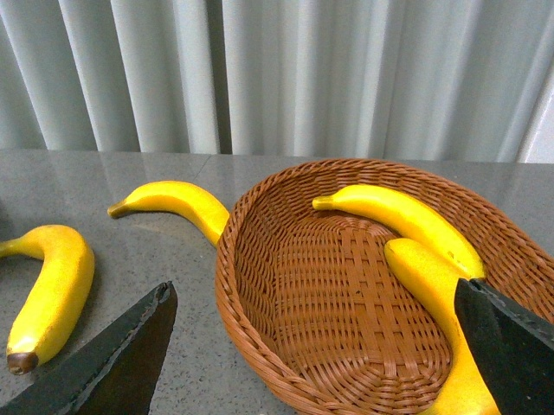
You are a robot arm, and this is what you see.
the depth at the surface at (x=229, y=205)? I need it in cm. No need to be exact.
approx. 47 centimetres
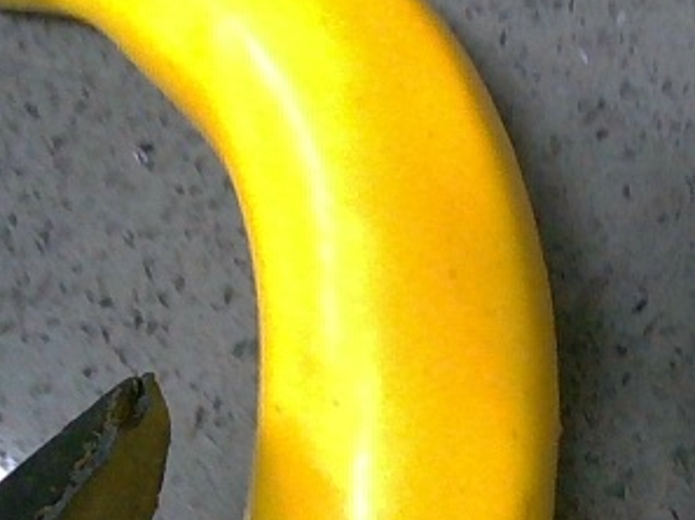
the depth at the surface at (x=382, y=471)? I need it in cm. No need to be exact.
approx. 11 centimetres
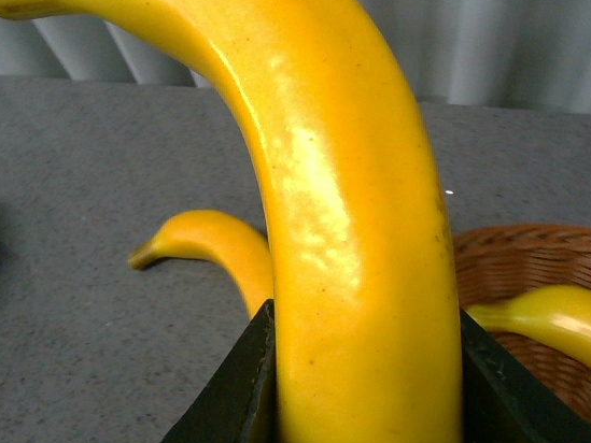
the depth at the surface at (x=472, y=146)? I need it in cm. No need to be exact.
approx. 37 centimetres
